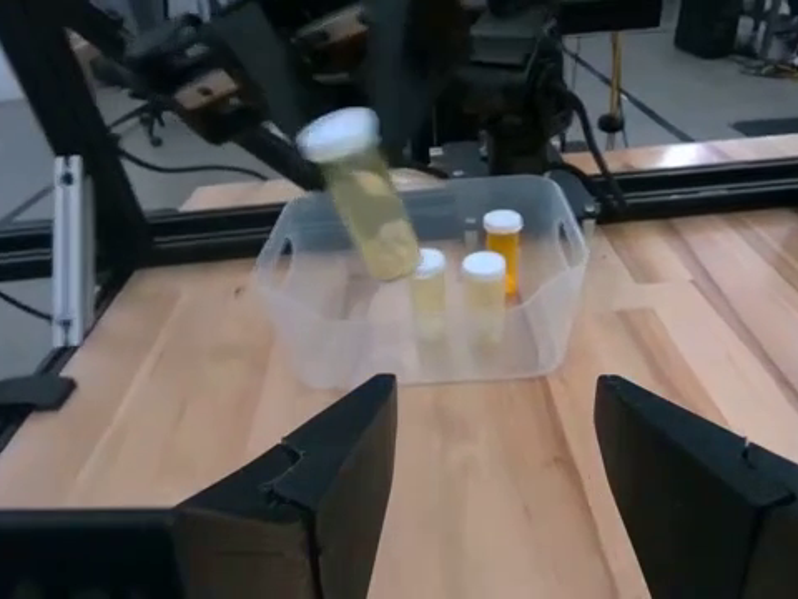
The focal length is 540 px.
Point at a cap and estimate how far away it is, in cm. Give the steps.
Location: (482, 265)
Edges: (463, 265), (504, 265)
Span in the image = 504 - 463 = 41 px
Physical span: about 2.6 cm
Depth = focal length * physical span / span in the image = 540 * 2.6 / 41 = 34.2 cm
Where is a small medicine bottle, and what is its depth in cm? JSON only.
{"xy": [339, 138], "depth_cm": 17.5}
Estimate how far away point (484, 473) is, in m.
0.287
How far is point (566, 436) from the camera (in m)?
0.304
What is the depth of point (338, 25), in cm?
21.9
